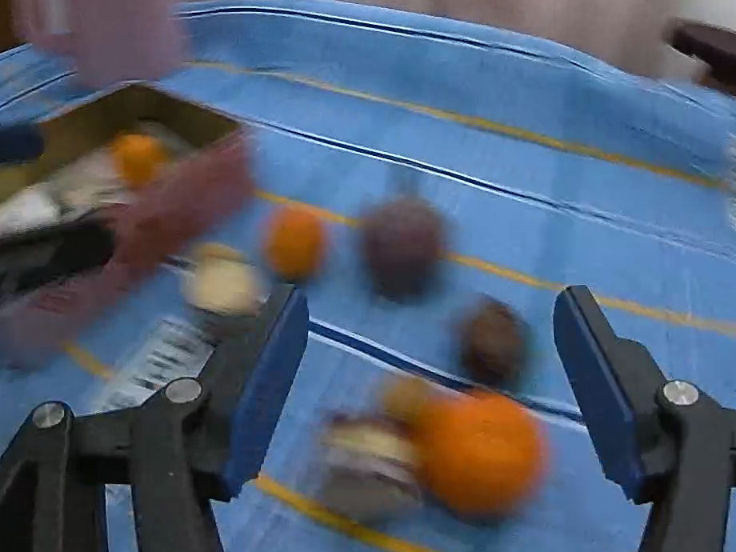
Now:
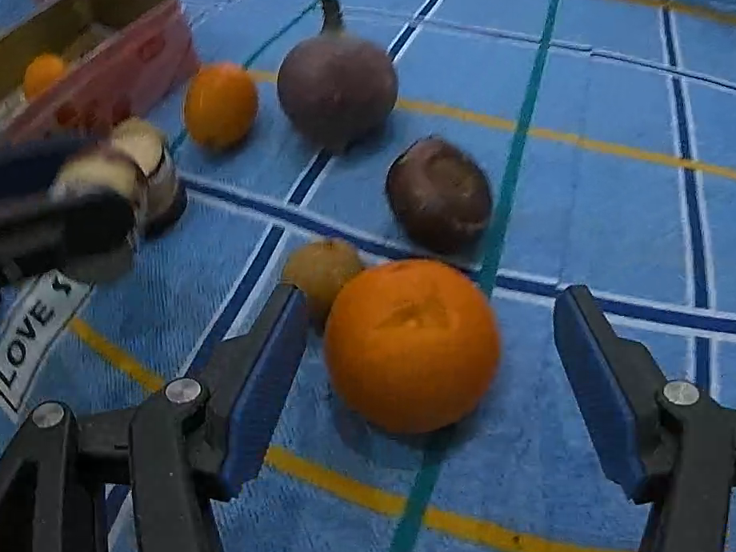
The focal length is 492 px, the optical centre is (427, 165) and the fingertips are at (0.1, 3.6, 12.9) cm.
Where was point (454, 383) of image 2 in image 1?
[505, 476]
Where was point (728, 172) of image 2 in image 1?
[705, 322]
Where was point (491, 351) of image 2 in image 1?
[533, 455]
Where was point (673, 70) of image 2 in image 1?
[663, 232]
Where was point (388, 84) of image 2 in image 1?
[440, 242]
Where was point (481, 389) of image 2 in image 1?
[526, 482]
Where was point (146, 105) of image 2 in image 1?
[210, 220]
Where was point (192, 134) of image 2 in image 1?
[271, 264]
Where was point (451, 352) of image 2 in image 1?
[507, 454]
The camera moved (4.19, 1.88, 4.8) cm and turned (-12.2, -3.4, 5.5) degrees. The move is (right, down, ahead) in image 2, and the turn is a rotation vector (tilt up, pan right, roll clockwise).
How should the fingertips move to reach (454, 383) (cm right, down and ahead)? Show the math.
Match in image 1: (505, 476)
Lens distortion: too large to triangulate
Depth ≈ 11.0 cm
Right of the camera ≈ 0.6 cm
Down from the camera ≈ 5.2 cm
From the fingertips = (right, down, depth) − fingertips = (0.6, 5.2, 11.0) − (0.1, 3.6, 12.9) = (0.5, 1.6, -1.9) cm
Between the fingers? maybe
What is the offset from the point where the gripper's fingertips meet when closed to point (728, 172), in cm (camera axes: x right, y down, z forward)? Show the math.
Match in image 1: (705, 322)
Lens distortion: too large to triangulate
Depth ≈ 18.8 cm
Right of the camera ≈ 13.3 cm
Down from the camera ≈ 0.3 cm
From the fingertips = (right, down, depth) − fingertips = (13.3, 0.3, 18.8) − (0.1, 3.6, 12.9) = (13.2, -3.3, 5.9) cm
Between the fingers? no
